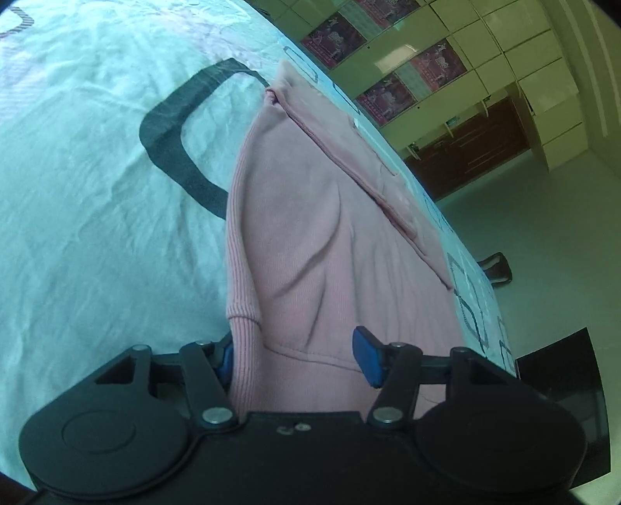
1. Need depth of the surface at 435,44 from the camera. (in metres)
approximately 1.811 m
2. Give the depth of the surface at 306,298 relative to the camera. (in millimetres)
approximately 187 mm
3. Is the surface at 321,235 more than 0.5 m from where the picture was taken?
no
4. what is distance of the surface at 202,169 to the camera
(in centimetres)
approximately 16.6 cm
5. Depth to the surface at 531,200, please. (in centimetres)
approximately 257.9 cm
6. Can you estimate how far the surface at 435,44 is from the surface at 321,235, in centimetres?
approximately 273.6 cm
